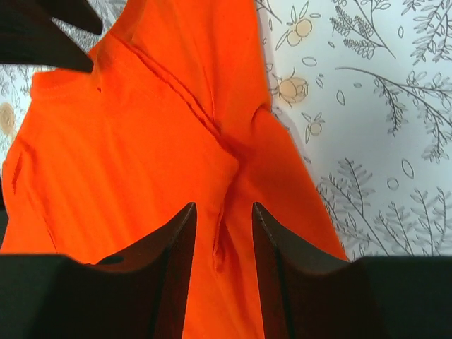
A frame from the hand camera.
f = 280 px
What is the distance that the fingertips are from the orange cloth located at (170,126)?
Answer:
About 9.4 centimetres.
